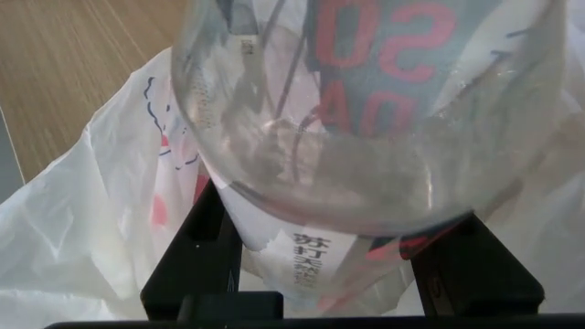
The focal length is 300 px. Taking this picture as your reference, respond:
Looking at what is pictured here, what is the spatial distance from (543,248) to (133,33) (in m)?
0.378

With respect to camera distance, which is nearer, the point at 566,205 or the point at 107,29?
the point at 566,205

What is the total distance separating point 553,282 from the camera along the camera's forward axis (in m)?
0.181

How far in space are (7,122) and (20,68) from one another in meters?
0.063

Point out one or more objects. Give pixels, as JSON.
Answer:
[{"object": "bag", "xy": [82, 228]}, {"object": "bottle", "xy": [375, 110]}]

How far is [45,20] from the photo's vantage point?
29.1 centimetres

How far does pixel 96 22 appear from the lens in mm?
293

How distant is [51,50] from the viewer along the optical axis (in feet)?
0.875

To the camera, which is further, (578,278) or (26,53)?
(26,53)

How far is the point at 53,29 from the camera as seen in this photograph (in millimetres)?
283

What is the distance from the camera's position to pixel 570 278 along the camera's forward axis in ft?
0.600

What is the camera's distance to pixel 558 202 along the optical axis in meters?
0.211

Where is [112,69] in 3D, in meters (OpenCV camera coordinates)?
(-0.156, -0.082, 0.257)

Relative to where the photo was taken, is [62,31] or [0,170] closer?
[0,170]

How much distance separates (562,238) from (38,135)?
37.2 cm

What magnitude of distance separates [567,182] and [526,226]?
0.058 metres

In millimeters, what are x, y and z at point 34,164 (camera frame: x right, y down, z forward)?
(-176, 1, 202)

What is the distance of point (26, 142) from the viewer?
0.694 feet
